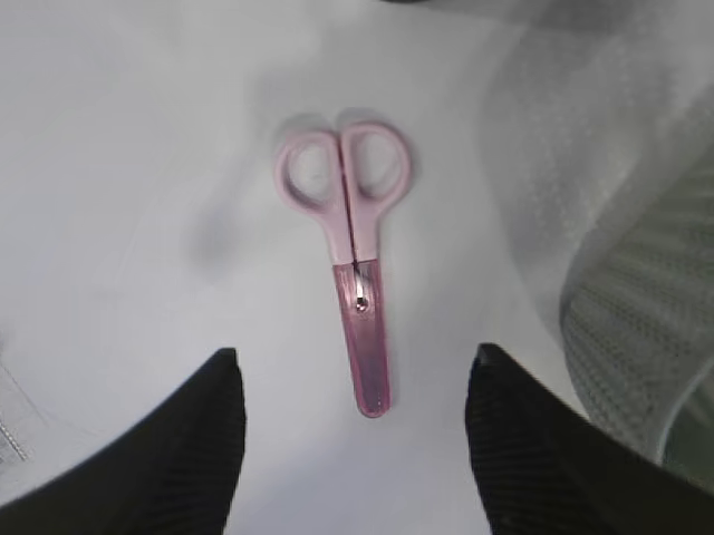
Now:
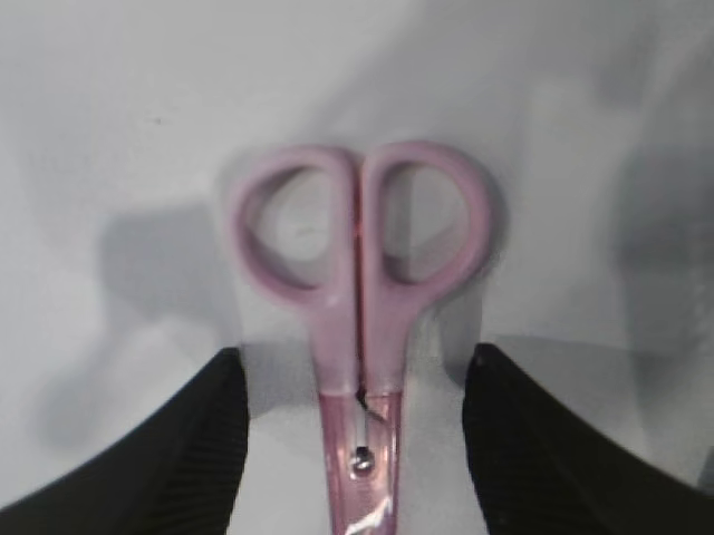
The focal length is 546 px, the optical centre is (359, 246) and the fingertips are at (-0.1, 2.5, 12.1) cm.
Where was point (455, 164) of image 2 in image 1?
[390, 132]
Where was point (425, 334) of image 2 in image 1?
[387, 229]
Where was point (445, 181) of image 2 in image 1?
[385, 142]
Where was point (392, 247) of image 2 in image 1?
[362, 182]
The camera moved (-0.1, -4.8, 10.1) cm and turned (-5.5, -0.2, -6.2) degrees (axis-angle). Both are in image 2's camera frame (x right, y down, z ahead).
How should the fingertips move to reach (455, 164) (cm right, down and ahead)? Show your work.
Match in image 1: (390, 132)
Lens distortion: small
With the camera's turn undone = (390, 132) rotated by (5.5, 0.2, 6.2) degrees = (408, 80)
Shift in y = 80 - 164 = -84 px
Pixels from centre = 80 - 246 = -166 px
Depth = (focal length · move down - pixels from centre · move ahead) / shift = (546 · (-4.8) - (-166) · 10.1) / (-84) = (-2620.8 - (-1676.6)) / (-84) = -944.2 / (-84) = 11.2 cm
Right of the camera = (x - centre x) · depth / focal length = (455 - 359) · 11.2 / 546 = 2.0 cm
Down from the camera = (y - centre y) · depth / focal length = (164 - 246) · 11.2 / 546 = -1.7 cm
From the fingertips = (right, down, depth) - fingertips = (2.0, -1.7, 11.2) - (-0.1, 2.5, 12.1) = (2.1, -4.2, -0.9) cm
Between the fingers? no
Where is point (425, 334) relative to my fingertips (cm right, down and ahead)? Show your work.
Match in image 1: (387, 229)
Lens distortion: small
With the camera's turn undone = (387, 229) rotated by (5.5, 0.2, 6.2) degrees = (394, 180)
Shift in y = 180 - 334 = -154 px
Pixels from centre = 180 - 246 = -66 px
Depth = (focal length · move down - pixels from centre · move ahead) / shift = (546 · (-4.8) - (-66) · 10.1) / (-154) = (-2620.8 - (-666.6)) / (-154) = -1954.2 / (-154) = 12.7 cm
Right of the camera = (x - centre x) · depth / focal length = (425 - 359) · 12.7 / 546 = 1.5 cm
Down from the camera = (y - centre y) · depth / focal length = (334 - 246) · 12.7 / 546 = 2.0 cm
From the fingertips = (right, down, depth) - fingertips = (1.5, 2.0, 12.7) - (-0.1, 2.5, 12.1) = (1.6, -0.5, 0.6) cm
Between the fingers? maybe
